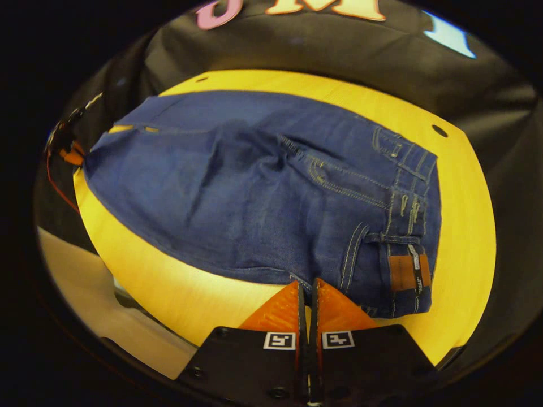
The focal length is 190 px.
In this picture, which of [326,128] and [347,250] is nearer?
[347,250]

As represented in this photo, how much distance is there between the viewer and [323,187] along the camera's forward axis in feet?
0.637

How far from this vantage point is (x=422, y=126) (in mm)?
264

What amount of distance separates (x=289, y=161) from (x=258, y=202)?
0.070 metres

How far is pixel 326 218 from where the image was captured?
0.177 meters

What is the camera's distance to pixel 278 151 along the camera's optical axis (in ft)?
0.754

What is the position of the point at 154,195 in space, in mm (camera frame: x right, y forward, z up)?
(-166, 216, 13)

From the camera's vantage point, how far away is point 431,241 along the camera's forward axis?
5.72 inches

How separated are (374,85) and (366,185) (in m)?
0.447

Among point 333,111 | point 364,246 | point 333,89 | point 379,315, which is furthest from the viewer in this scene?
point 333,89

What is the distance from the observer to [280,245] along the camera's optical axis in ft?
0.552

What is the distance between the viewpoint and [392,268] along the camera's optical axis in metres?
0.130

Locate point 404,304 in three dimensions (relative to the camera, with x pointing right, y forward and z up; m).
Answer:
(0.111, 0.103, -0.104)

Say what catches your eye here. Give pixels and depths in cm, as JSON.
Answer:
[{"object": "table", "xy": [172, 288], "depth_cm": 16.4}, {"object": "jeans", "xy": [262, 203], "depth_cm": 19.8}]

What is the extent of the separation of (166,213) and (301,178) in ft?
0.575

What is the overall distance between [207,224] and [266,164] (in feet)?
0.351

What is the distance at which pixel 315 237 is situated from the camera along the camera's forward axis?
0.556ft

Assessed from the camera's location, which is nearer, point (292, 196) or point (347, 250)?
point (347, 250)
